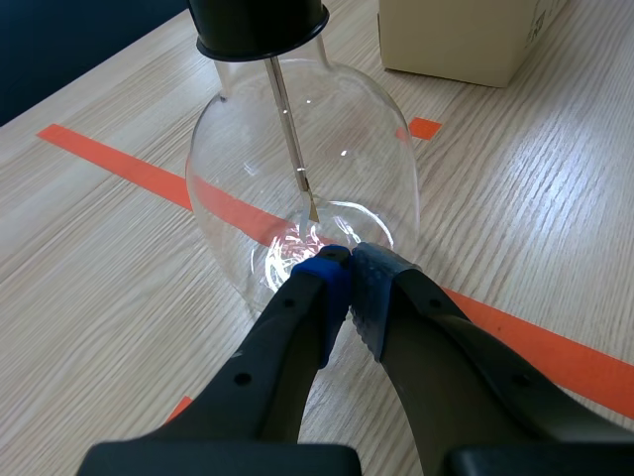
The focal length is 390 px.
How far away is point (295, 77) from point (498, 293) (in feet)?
0.409

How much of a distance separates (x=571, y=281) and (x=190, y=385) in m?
0.173

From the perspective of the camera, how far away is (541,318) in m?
0.160

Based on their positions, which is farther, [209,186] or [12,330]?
[12,330]

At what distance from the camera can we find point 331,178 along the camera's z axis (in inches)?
5.25

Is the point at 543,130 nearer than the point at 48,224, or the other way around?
the point at 543,130

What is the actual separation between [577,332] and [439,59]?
20.5 centimetres

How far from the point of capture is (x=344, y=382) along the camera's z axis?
160mm

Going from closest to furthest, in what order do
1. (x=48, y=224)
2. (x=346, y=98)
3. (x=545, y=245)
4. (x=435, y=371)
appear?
(x=435, y=371) < (x=346, y=98) < (x=545, y=245) < (x=48, y=224)

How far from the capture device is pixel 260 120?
0.388 feet

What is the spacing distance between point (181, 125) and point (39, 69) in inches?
10.31

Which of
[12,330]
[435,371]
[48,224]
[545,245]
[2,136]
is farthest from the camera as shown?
[2,136]

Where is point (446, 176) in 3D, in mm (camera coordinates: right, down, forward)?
(72, -40, 221)

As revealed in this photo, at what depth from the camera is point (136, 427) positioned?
6.50 inches

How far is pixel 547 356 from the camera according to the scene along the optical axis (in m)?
0.150

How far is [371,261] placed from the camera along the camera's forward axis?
0.112 metres

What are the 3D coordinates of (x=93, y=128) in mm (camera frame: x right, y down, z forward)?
(-199, -104, 339)

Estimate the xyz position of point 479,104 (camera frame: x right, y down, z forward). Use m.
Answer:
(0.105, -0.093, 0.254)

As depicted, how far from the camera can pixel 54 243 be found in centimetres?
25.2

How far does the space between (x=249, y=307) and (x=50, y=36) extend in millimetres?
466

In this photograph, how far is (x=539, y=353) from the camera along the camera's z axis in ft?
0.497

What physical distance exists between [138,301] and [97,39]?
0.421 m

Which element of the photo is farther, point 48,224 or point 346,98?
point 48,224
